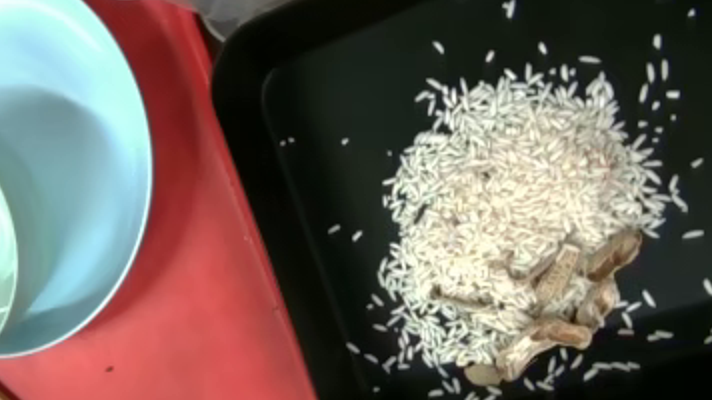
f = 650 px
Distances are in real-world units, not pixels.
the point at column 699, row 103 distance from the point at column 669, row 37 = 0.027 m
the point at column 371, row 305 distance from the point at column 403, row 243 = 0.030 m
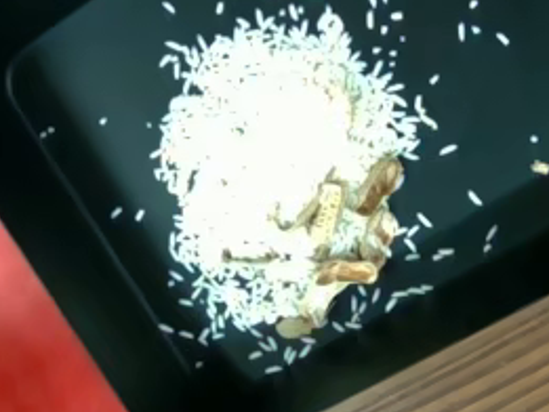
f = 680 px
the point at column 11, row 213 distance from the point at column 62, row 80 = 0.058 m
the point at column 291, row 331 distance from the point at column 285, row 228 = 0.045 m
